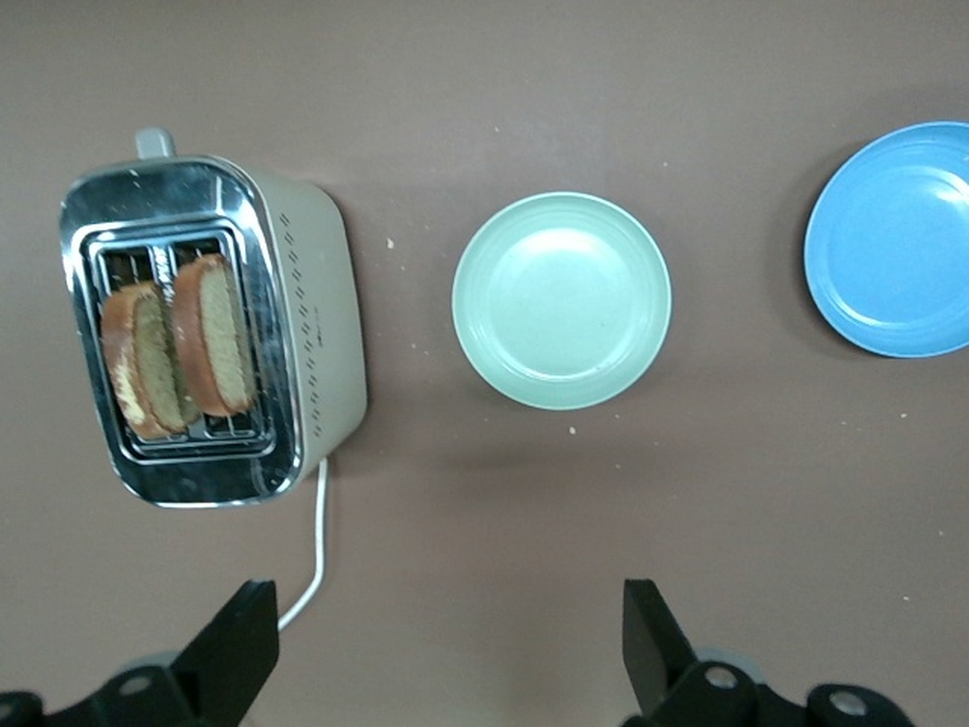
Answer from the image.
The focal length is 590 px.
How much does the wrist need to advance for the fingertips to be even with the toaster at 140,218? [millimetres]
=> It's 242 mm.
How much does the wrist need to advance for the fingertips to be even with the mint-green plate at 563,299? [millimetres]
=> It's 399 mm.
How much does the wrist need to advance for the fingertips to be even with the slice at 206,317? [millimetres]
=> It's 211 mm.
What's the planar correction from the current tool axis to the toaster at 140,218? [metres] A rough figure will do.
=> Aligning the claw with the toaster at 140,218 in the gripper's own frame takes 0.23 m to the left and 0.14 m up.
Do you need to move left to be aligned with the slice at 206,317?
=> Yep
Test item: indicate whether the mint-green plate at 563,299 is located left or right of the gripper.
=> Right, that's it.
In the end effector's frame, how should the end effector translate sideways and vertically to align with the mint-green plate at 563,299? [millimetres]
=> You'd move 80 mm to the right and 94 mm up.
